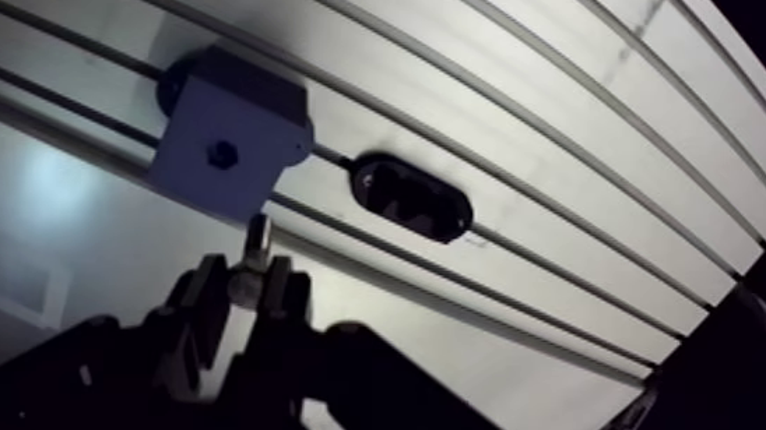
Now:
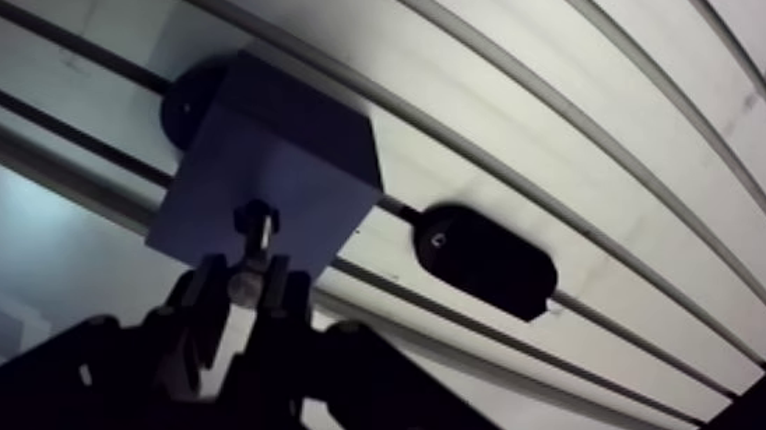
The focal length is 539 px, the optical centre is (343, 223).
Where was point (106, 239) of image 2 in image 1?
[117, 194]
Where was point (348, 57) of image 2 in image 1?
[290, 47]
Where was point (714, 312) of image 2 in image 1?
[636, 247]
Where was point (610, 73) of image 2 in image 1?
[490, 41]
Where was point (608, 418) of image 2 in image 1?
[554, 352]
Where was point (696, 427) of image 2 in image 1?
[649, 369]
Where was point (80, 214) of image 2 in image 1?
[96, 174]
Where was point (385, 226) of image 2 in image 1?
[327, 173]
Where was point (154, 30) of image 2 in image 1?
[150, 34]
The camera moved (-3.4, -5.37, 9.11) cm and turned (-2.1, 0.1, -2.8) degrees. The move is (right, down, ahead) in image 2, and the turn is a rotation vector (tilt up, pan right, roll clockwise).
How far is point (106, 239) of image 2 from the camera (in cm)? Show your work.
In image 1: (117, 194)
Lens distortion: too large to triangulate
Depth ≈ 28.9 cm
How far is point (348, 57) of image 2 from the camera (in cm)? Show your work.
In image 1: (290, 47)
Lens distortion: too large to triangulate
Depth ≈ 24.7 cm
